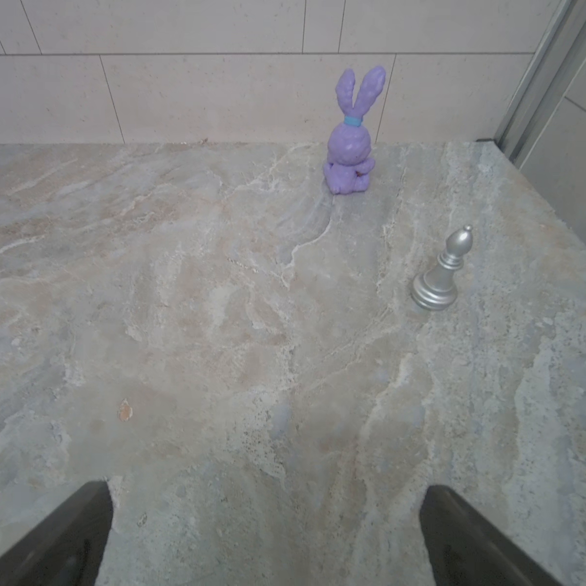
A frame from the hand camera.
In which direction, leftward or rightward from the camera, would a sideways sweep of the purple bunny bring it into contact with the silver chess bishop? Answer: rightward
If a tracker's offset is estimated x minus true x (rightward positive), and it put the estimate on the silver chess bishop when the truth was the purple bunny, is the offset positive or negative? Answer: positive
